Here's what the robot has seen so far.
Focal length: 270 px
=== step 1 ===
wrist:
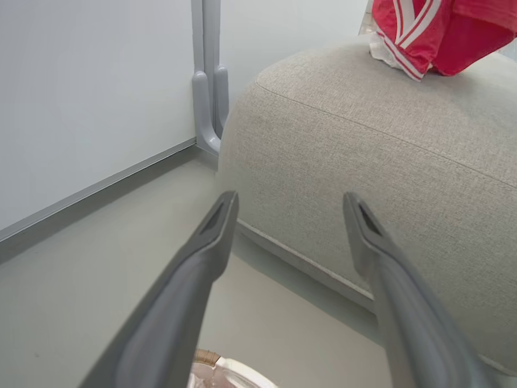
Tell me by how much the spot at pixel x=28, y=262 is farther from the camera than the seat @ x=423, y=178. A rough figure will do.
Roughly 21 centimetres
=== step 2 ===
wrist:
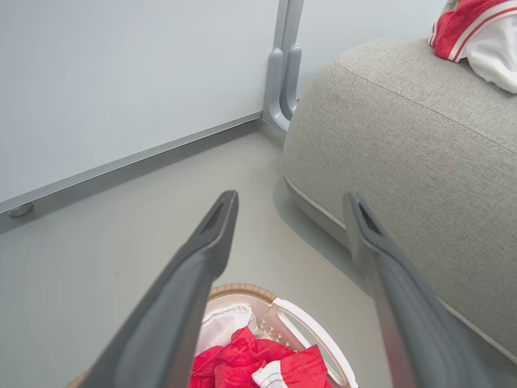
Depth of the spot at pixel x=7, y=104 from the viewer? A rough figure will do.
Roughly 35 centimetres
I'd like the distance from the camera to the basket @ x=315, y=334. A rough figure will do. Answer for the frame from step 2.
Roughly 26 centimetres
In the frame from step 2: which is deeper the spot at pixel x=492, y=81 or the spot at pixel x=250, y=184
The spot at pixel x=250, y=184
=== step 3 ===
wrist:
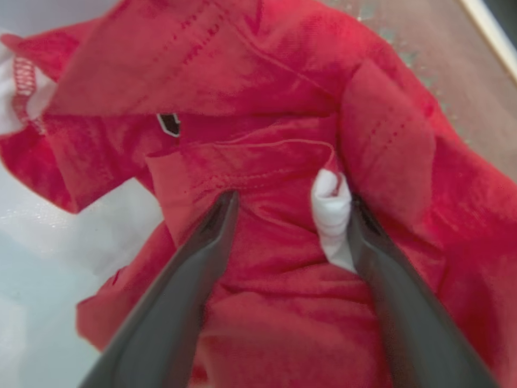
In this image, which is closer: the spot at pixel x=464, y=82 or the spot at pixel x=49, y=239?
The spot at pixel x=49, y=239
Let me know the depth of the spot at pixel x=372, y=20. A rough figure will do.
Roughly 21 centimetres
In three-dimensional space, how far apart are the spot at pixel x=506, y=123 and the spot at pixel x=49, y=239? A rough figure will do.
Roughly 39 centimetres
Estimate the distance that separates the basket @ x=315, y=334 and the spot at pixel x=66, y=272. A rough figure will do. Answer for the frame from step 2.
Roughly 41 centimetres
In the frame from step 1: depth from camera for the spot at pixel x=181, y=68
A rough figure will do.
Roughly 55 centimetres
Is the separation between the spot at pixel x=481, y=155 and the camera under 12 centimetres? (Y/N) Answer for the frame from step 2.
N
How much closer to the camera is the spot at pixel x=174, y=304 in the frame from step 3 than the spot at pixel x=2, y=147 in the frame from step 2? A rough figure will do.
31 centimetres
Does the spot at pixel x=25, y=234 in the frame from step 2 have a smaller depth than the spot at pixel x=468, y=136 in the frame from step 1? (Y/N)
N
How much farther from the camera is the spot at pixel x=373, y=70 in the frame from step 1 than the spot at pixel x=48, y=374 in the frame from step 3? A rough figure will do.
21 centimetres
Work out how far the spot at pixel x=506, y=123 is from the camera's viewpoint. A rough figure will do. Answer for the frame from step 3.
Roughly 24 centimetres
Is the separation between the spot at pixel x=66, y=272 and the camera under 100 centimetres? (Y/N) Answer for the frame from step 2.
Y
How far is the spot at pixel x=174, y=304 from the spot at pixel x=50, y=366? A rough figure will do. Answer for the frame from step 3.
Roughly 12 centimetres
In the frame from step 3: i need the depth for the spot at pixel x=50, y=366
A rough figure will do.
Roughly 13 centimetres
